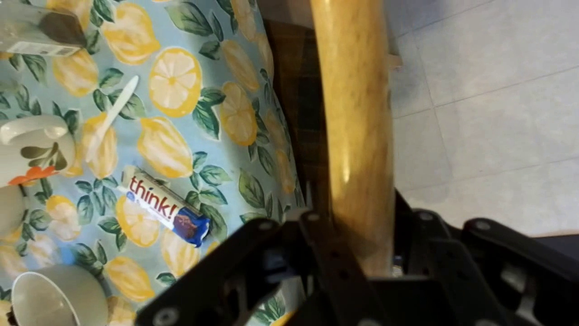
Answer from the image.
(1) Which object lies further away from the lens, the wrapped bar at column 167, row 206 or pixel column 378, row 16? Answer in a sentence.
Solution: Between the wrapped bar at column 167, row 206 and pixel column 378, row 16, the more distant from the lens is the wrapped bar at column 167, row 206.
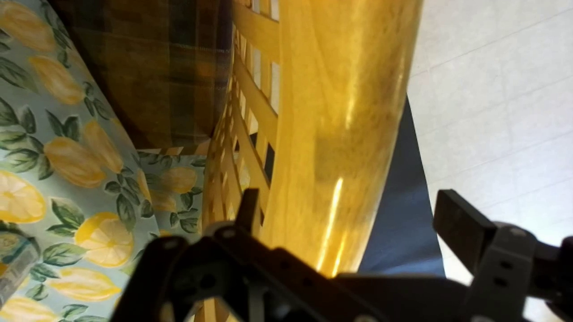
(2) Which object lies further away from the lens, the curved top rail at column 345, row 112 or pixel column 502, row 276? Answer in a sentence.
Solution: Between the curved top rail at column 345, row 112 and pixel column 502, row 276, the more distant from the lens is the curved top rail at column 345, row 112.
